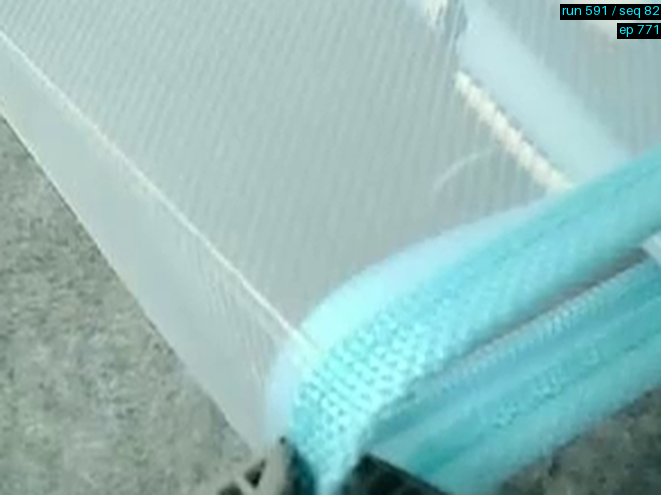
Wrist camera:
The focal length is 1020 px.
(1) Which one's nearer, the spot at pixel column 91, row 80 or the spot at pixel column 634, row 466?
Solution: spot at pixel column 634, row 466
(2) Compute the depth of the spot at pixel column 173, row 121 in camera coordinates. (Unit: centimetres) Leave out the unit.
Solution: 20.0
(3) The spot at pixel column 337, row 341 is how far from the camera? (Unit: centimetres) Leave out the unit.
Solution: 12.6
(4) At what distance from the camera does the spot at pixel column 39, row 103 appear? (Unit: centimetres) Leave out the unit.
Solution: 20.6
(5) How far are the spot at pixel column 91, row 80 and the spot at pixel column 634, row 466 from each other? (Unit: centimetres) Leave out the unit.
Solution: 12.4
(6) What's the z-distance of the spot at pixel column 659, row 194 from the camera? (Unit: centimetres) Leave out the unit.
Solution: 13.9
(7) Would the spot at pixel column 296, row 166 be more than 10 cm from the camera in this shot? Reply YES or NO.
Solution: YES
